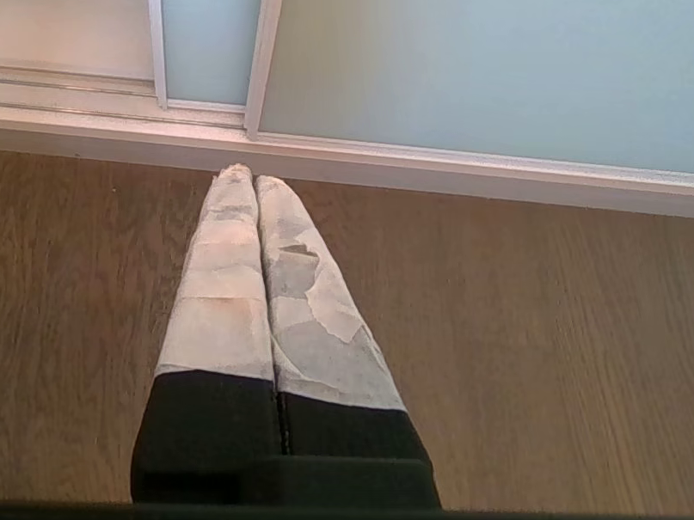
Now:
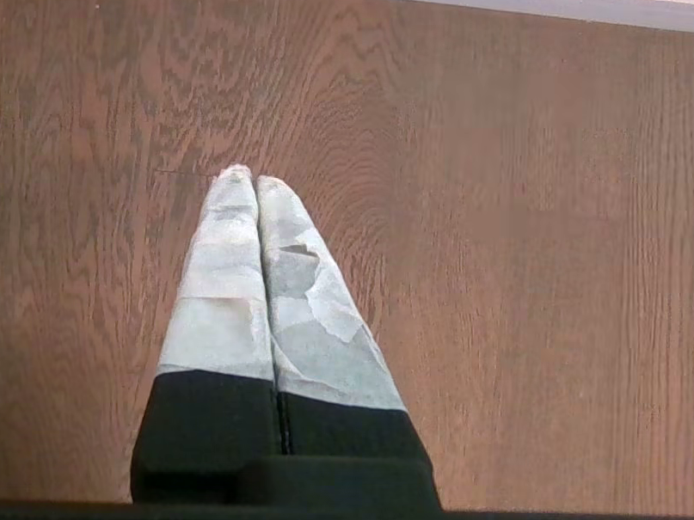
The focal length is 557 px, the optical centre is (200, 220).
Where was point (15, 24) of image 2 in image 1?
[50, 202]
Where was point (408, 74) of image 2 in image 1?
[355, 237]
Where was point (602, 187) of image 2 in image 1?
[528, 323]
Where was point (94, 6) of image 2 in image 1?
[111, 190]
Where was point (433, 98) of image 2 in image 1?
[378, 254]
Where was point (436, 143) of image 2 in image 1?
[385, 289]
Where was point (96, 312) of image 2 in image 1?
[101, 437]
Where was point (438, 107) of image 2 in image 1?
[382, 261]
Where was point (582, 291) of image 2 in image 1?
[532, 414]
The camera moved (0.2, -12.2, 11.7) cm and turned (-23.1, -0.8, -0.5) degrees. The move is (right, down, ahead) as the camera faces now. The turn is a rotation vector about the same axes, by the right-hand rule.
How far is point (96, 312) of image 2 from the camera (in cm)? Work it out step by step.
In image 1: (101, 437)
Lens distortion: small
With the camera's turn undone = (101, 437) rotated by (23.1, 0.8, 0.5) degrees = (115, 201)
Disparity in y = 201 - 312 = -111 px
Pixels from centre = 201 - 220 = -19 px
Depth = (focal length × move down - pixels from centre × move ahead) / disparity = (557 × (-12.2) - (-19) × 11.7) / (-111) = (-6795.4 - (-222.3)) / (-111) = -6573.1 / (-111) = 59.2 cm
